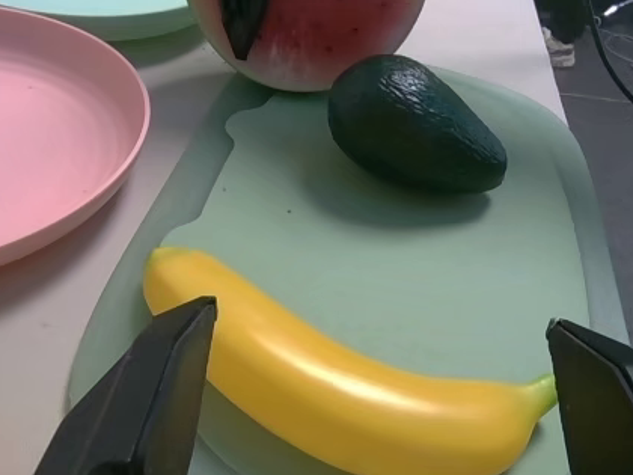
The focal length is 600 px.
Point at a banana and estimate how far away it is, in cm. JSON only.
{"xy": [382, 422], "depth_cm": 17.8}
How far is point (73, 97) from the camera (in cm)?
30.3
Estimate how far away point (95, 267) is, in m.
0.24
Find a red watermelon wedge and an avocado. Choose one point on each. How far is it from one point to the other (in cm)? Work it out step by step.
Red watermelon wedge: at (327, 23), depth ≈ 30.1 cm
Avocado: at (401, 122), depth ≈ 27.4 cm
Gap across the image ≈ 6.8 cm
Depth gap = 30.1 - 27.4 = 2.7 cm
Total distance = sqrt(gap across the image^2 + depth gap^2) = sqrt(6.8^2 + 2.7^2) = 7.3 cm
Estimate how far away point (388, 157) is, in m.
0.28
